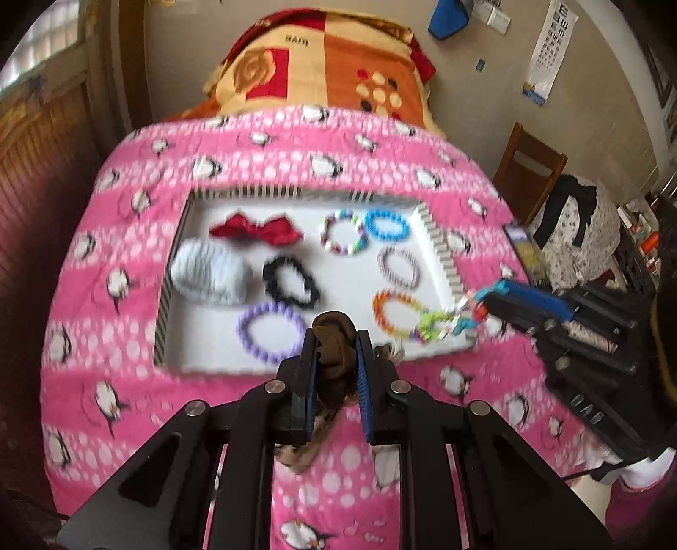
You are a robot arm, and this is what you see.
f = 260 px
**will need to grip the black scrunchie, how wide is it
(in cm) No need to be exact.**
7 cm

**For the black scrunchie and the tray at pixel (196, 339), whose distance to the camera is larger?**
The black scrunchie

